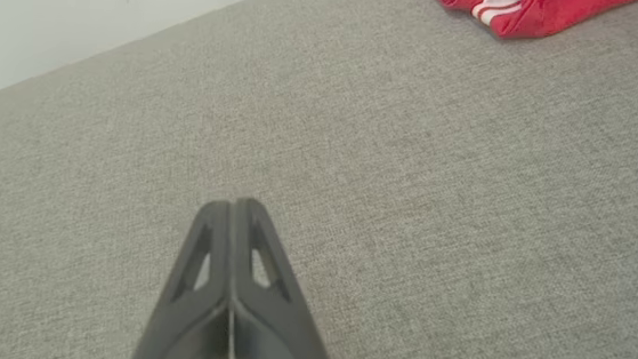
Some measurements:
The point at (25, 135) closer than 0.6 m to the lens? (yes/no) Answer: yes
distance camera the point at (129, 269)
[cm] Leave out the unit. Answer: 22
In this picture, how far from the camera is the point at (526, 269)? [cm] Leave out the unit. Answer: 19
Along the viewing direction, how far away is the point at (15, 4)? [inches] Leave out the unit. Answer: 23
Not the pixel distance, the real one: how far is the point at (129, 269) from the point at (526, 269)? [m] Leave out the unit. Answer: 0.15
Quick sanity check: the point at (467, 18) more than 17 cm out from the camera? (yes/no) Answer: yes
